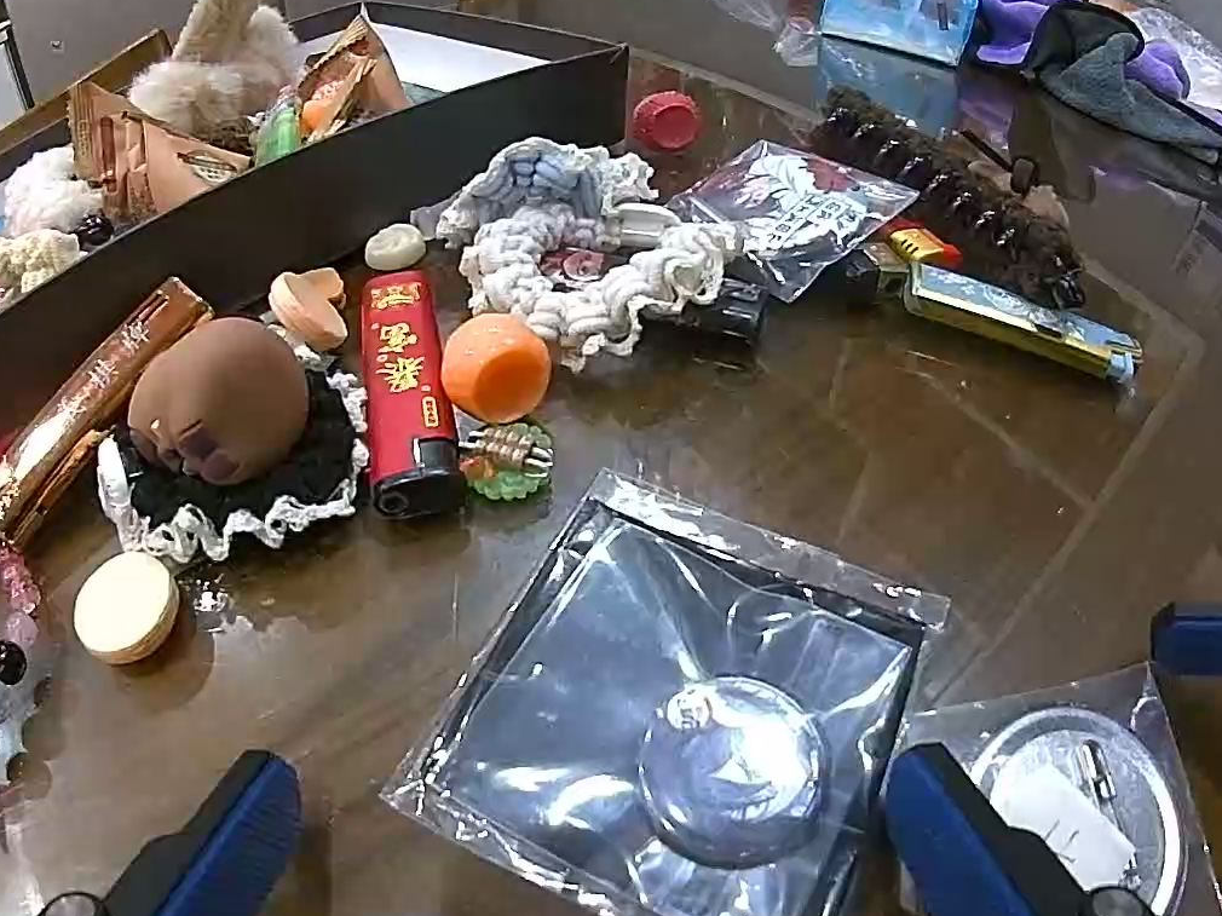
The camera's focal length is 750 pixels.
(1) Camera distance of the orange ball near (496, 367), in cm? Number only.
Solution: 15.3
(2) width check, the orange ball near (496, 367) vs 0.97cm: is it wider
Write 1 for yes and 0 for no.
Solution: 1
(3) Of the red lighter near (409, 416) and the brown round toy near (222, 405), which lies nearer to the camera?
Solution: brown round toy
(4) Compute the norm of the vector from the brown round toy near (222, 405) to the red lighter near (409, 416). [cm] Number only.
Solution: 4.1
